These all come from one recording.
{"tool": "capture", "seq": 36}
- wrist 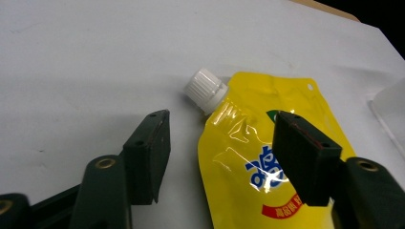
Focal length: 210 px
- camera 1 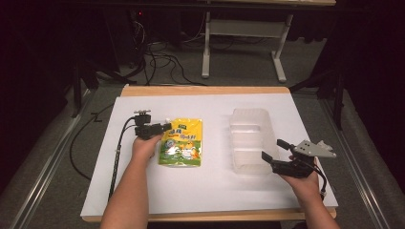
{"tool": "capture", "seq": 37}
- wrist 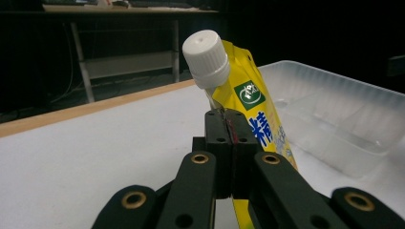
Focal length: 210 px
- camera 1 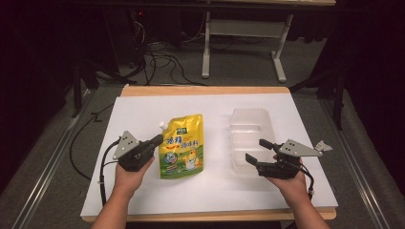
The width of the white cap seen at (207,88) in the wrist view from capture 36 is 2 cm.
